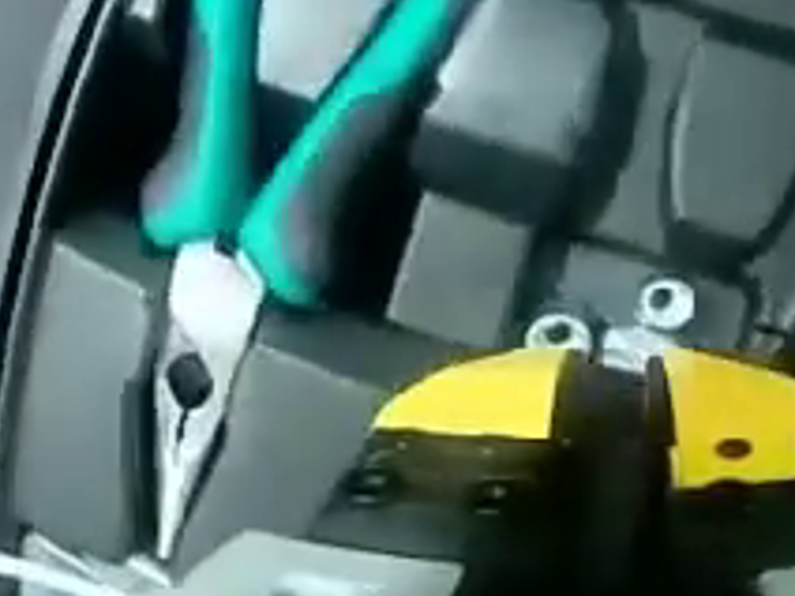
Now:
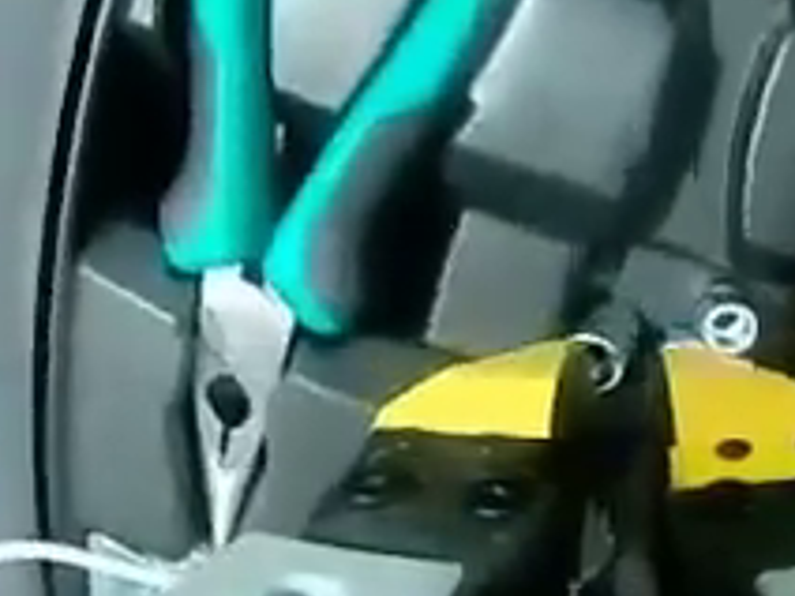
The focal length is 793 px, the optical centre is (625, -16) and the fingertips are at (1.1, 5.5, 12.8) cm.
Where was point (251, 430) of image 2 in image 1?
[210, 412]
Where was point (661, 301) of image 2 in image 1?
[607, 283]
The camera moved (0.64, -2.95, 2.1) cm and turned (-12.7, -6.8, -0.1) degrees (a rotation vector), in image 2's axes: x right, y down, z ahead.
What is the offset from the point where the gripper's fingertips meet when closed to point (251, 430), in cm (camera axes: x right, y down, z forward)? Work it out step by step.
In image 1: (210, 412)
Lens distortion: significant, but it mostly cancels in the depth
With the camera's turn undone = (210, 412) rotated by (12.7, 6.8, 0.1) degrees = (352, 191)
Parallax in y = 191 - 430 = -239 px
Pixels from centre = 191 - (-16) = 207 px
Depth = (focal length * move down - pixels from centre * move ahead) / parallax = (793 * (-2.95) - 207 * 2.1) / (-239) = (-2339.35 - 434.7) / (-239) = -2774.05 / (-239) = 11.6 cm
Right of the camera ≈ -6.8 cm
Down from the camera ≈ 8.1 cm
Offset = (right, down, depth) - fingertips = (-6.8, 8.1, 11.6) - (1.1, 5.5, 12.8) = (-7.9, 2.6, -1.2) cm
If I closed now, would that point be between the fingertips? no
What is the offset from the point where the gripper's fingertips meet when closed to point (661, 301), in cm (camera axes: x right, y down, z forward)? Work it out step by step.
In image 1: (607, 283)
Lens distortion: significant, but it mostly cancels in the depth
With the camera's turn undone = (607, 283) rotated by (12.7, 6.8, 0.1) degrees = (700, 96)
Parallax in y = 96 - 301 = -205 px
Pixels from centre = 96 - (-16) = 112 px
Depth = (focal length * move down - pixels from centre * move ahead) / parallax = (793 * (-2.95) - 112 * 2.1) / (-205) = (-2339.35 - 235.2) / (-205) = -2574.55 / (-205) = 12.6 cm
Right of the camera ≈ 0.6 cm
Down from the camera ≈ 5.3 cm
Offset = (right, down, depth) - fingertips = (0.6, 5.3, 12.6) - (1.1, 5.5, 12.8) = (-0.5, -0.2, -0.2) cm
If I closed now, would that point be between the fingertips? yes
